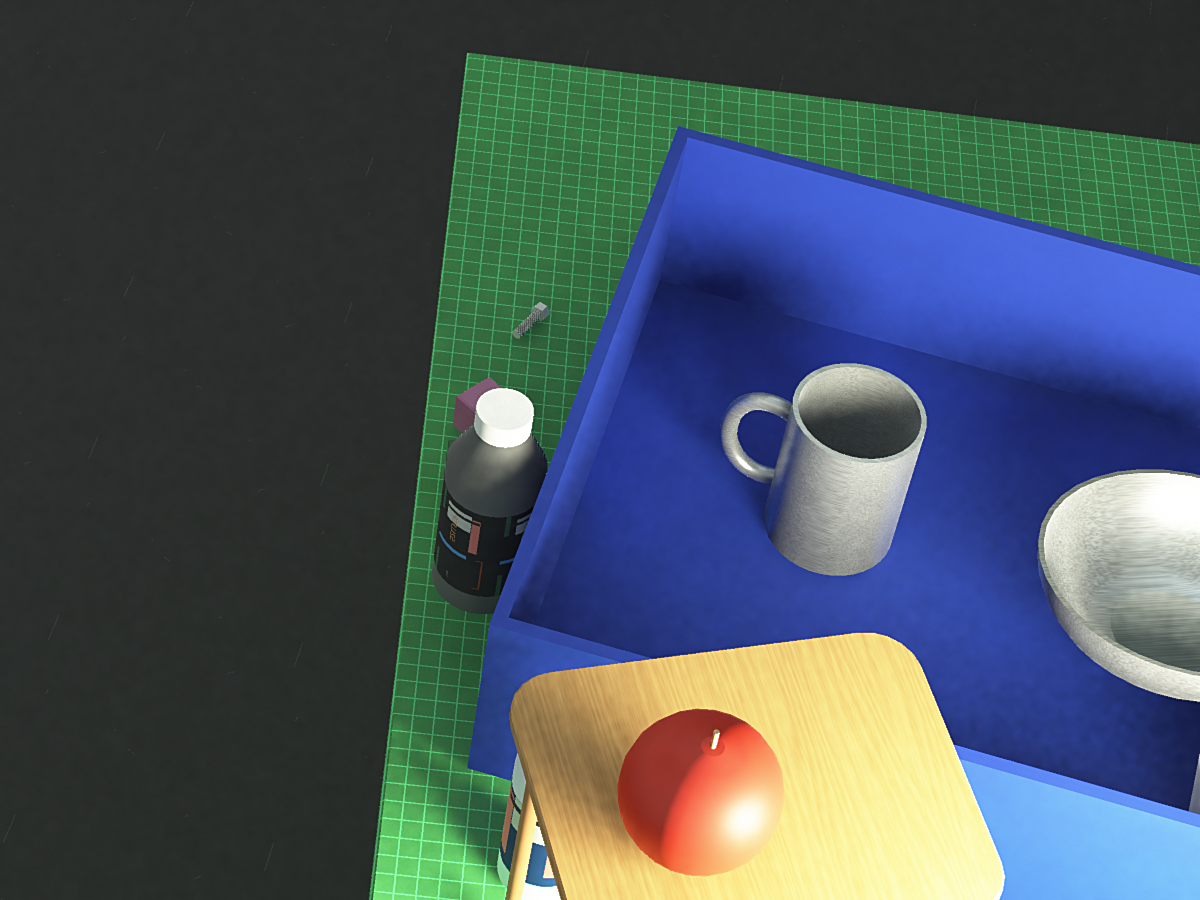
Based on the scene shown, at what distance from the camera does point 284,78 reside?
3.135 m

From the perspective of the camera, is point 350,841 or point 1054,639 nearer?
point 1054,639

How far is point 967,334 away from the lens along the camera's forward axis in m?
1.755

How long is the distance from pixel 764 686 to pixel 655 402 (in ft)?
1.348

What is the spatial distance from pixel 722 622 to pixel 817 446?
0.374 feet

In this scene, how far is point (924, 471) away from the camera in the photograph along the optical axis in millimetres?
1707

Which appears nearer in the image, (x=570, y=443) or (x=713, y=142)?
(x=570, y=443)

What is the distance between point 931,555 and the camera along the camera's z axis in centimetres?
166.3

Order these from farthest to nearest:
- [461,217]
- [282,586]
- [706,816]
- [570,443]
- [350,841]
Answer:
[282,586] > [350,841] > [461,217] > [570,443] > [706,816]

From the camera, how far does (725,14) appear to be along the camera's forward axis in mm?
3304

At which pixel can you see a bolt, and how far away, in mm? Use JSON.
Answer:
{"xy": [532, 319], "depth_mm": 1745}

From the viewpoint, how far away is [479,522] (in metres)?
1.542

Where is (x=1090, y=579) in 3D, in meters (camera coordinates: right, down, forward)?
(0.270, 0.071, 1.602)

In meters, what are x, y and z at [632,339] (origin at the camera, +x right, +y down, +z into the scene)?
(0.019, -0.065, 1.712)

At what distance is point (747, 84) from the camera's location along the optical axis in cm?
322.6

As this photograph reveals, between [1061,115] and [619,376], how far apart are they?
1.677 meters

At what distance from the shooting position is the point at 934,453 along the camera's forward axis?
171.8 cm

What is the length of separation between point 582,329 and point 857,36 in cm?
163.0
